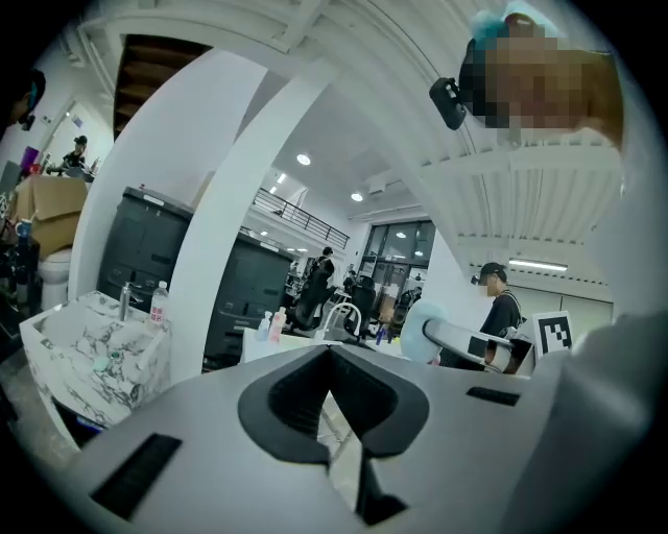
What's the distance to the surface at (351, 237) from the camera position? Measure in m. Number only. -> 7.913
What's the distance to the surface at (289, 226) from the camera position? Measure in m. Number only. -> 6.493
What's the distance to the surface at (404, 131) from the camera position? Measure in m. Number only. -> 1.239
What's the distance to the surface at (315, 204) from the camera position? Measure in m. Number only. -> 6.898
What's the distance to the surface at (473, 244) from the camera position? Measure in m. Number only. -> 2.567
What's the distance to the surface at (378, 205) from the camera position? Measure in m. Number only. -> 6.518
